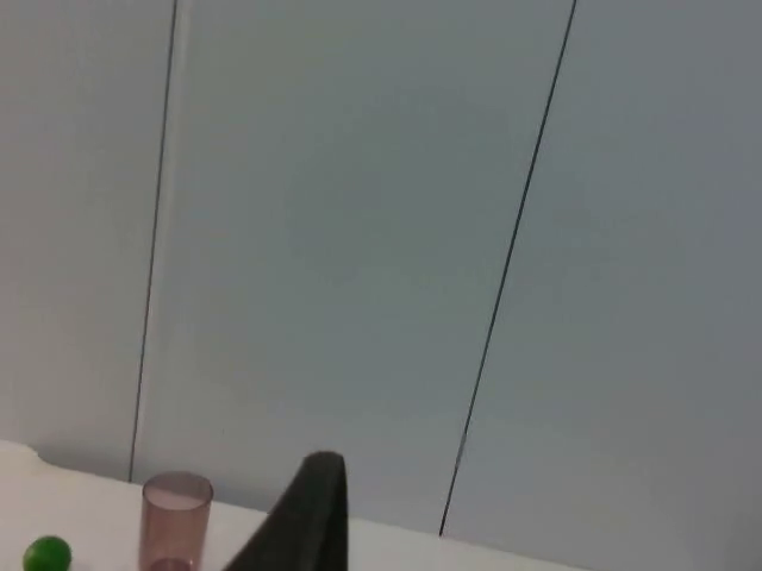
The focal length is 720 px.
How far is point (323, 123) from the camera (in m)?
0.779
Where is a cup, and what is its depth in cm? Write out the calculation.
Location: (175, 522)
Endpoints: (141, 520), (208, 524)
Size in the image = √((208 - 141)² + (524 - 520)²) = 67 px
Physical size ≈ 6.5 cm
Depth = focal length × physical size / size in the image = 720 × 6.5 / 67 = 69.9 cm
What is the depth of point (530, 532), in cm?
91.3
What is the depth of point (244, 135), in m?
0.792
